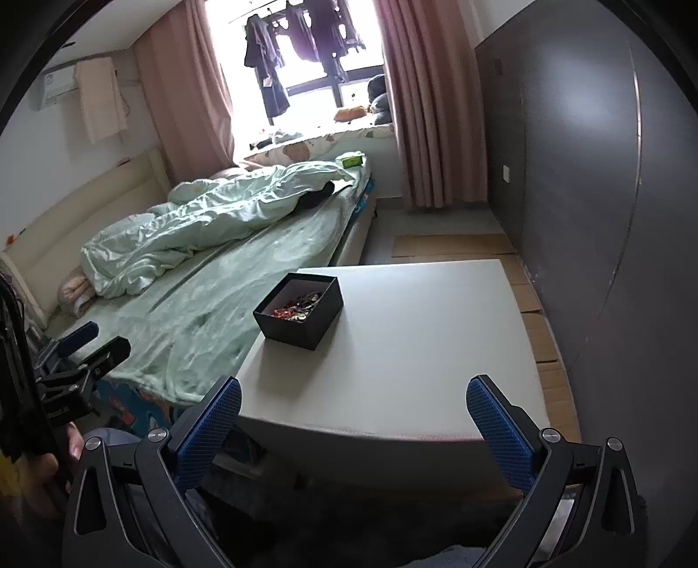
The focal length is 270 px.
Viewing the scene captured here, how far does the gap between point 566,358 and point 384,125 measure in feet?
5.55

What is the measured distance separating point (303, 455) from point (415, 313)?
29.8 cm

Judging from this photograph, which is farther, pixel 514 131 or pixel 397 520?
pixel 514 131

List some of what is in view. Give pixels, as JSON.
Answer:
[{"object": "silver bangle", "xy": [299, 306]}]

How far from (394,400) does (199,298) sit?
0.53m

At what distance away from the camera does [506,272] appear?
110.6 cm

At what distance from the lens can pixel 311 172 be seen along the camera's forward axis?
0.94m

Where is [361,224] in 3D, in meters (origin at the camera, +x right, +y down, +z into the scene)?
(0.042, -0.372, 1.272)

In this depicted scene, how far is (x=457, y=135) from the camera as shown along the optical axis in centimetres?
135.5

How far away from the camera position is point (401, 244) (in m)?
1.48

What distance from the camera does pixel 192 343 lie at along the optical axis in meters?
0.47

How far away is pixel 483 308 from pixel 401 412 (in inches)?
8.36

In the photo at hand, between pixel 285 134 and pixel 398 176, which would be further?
pixel 285 134

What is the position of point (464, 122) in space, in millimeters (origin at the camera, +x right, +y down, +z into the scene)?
(688, -1098, 1281)

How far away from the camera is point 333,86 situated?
2.06m

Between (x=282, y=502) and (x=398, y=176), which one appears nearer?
(x=282, y=502)

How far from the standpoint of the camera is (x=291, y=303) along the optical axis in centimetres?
47.4

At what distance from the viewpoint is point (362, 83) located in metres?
2.01
